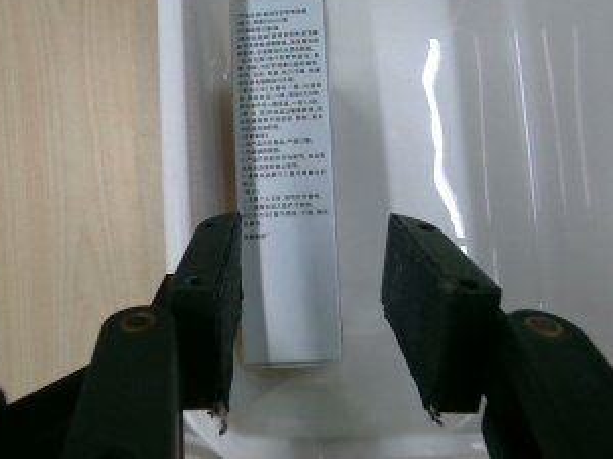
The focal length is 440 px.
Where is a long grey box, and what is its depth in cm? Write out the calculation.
Location: (283, 145)
Opposite edges: (236, 180), (331, 177)
Size in the image = sqrt((331 - 236)**2 + (180 - 177)**2) = 95 px
True size ~ 3.4 cm
Depth = focal length * true size / size in the image = 440 * 3.4 / 95 = 15.7 cm
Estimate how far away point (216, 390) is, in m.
0.078
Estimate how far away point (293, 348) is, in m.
0.153
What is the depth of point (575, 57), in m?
0.247
